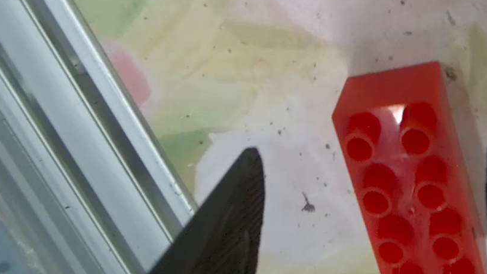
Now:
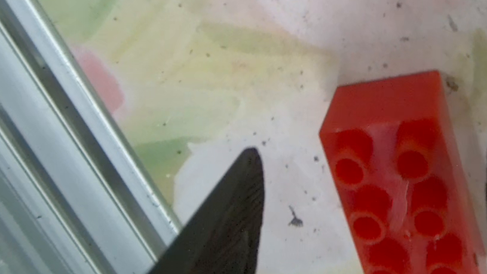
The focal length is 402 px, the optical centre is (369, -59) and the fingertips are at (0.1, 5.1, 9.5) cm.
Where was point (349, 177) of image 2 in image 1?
[359, 155]
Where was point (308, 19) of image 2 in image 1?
[320, 16]
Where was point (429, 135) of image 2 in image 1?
[431, 117]
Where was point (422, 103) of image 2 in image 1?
[424, 90]
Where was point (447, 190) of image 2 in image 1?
[447, 167]
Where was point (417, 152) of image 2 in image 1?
[420, 131]
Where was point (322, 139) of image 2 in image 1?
[335, 123]
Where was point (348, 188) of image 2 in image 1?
[359, 165]
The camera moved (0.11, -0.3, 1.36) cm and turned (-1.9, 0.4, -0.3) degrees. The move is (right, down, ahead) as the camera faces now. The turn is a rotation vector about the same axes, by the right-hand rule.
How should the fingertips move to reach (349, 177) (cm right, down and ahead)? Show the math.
In image 1: (359, 155)
Lens distortion: small
Without the rotation = (359, 155) rotated by (1.9, -0.4, 0.3) degrees = (355, 138)
Shift in y = 138 - 177 = -39 px
Pixels from centre = 138 - (-59) = 197 px
Depth = (focal length × move down - pixels from centre × move ahead) / shift = (402 × (-0.3) - 197 × 1.36) / (-39) = (-120.6 - 267.92) / (-39) = -388.52 / (-39) = 10.0 cm
Right of the camera ≈ -0.5 cm
Down from the camera ≈ 5.5 cm
From the fingertips = (right, down, depth) - fingertips = (-0.5, 5.5, 10.0) - (0.1, 5.1, 9.5) = (-0.6, 0.4, 0.5) cm
Between the fingers? yes
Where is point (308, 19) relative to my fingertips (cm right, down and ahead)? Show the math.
In image 1: (320, 16)
Lens distortion: small
Without the rotation = (320, 16) rotated by (1.9, -0.4, 0.3) degrees = (317, 2)
Shift in y = 2 - 19 = -17 px
Pixels from centre = 2 - (-59) = 61 px
Depth = (focal length × move down - pixels from centre × move ahead) / shift = (402 × (-0.3) - 61 × 1.36) / (-17) = (-120.6 - 82.96) / (-17) = -203.56 / (-17) = 12.0 cm
Right of the camera = (x - centre x) × depth / focal length = (308 - 369) × 12.0 / 402 = -1.8 cm
Down from the camera = (y - centre y) × depth / focal length = (19 - (-59)) × 12.0 / 402 = 2.3 cm
From the fingertips = (right, down, depth) - fingertips = (-1.8, 2.3, 12.0) - (0.1, 5.1, 9.5) = (-1.9, -2.8, 2.5) cm
Between the fingers? no
